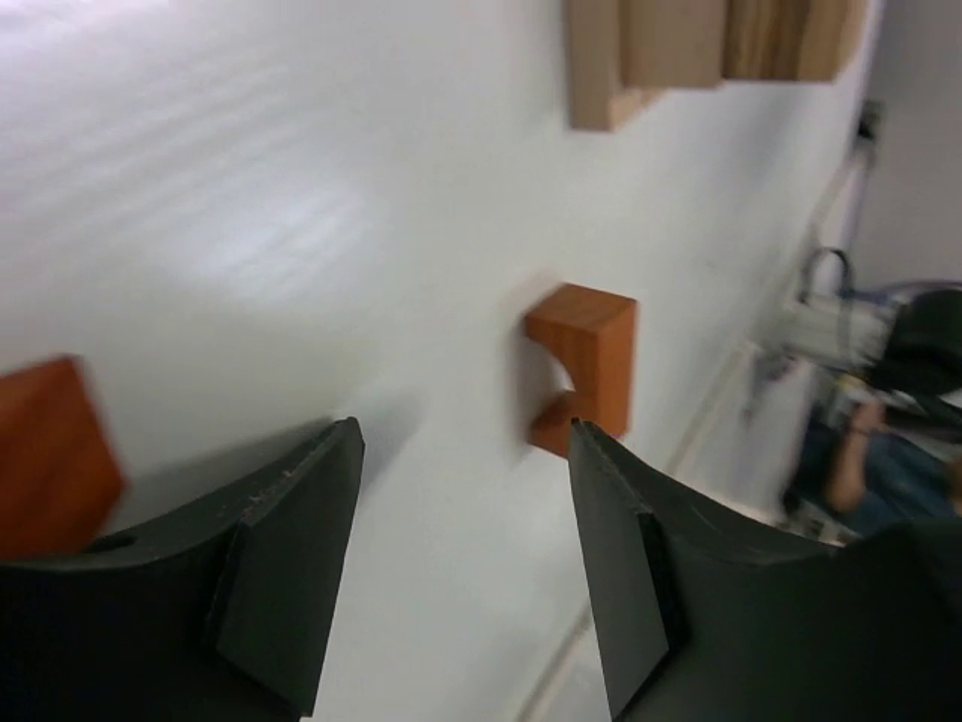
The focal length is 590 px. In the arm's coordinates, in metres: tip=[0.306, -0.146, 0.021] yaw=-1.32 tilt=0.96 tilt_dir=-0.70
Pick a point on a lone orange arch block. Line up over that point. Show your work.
Lone orange arch block: pixel (579, 369)
Where the gripper would land: (395, 407)
Offset right in the image ~ 0.070 m
Offset up in the image ~ -0.006 m (as if seen from straight overhead; perspective puts the point's pixel above the landing spot)
Image right, in the arm's axes = (cos(yaw), sin(yaw)) = (cos(-1.32), sin(-1.32)) = (0.248, -0.969)
Image up, in the arm's axes = (-sin(yaw), cos(yaw)) = (0.969, 0.248)
Move = offset right * image right + offset up * image up = 0.070 * (0.248, -0.969) + (-0.006) * (0.969, 0.248) = (0.012, -0.069) m
Goal = tip + move = (0.306, -0.146) + (0.012, -0.069) = (0.318, -0.215) m
Length of the move = sqrt(0.012**2 + (-0.069)**2) = 0.070 m
Already lined up (within 0.02 m)? 0.070 >= 0.02, so no
